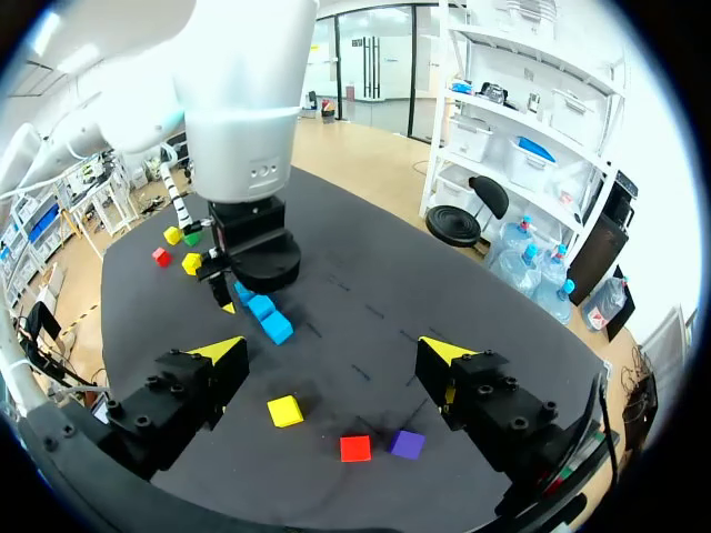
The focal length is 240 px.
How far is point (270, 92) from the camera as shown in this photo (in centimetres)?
12.9

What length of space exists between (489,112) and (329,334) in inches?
70.62

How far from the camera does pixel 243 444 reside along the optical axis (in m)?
0.201

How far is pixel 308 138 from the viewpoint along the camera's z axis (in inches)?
120.04

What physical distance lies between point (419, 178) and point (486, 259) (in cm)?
124.9

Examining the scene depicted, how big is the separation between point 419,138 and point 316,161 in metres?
1.728

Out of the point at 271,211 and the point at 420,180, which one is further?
the point at 420,180

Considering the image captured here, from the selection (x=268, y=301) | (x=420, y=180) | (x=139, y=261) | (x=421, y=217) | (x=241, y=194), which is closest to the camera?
(x=241, y=194)

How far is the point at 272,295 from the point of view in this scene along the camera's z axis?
0.363 metres

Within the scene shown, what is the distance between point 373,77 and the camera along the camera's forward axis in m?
2.759

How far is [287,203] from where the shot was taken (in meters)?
0.544

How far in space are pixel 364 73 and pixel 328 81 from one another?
0.848 metres

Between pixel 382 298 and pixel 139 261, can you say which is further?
pixel 139 261

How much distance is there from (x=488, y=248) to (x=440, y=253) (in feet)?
4.293

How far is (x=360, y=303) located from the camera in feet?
1.151

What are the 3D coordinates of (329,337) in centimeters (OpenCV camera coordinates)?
(-1.5, 10.9, 31.3)

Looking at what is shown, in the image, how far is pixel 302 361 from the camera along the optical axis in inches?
11.32

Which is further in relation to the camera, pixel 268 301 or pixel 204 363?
pixel 268 301

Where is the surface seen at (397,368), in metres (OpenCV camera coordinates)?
(0.074, 0.143, 0.277)

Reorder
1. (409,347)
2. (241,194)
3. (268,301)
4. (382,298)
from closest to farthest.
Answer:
1. (241,194)
2. (409,347)
3. (268,301)
4. (382,298)

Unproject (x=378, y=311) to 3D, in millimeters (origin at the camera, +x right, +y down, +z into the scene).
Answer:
(56, 78, 340)

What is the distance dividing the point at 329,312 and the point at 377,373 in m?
0.115

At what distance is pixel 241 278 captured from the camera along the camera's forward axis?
210 millimetres
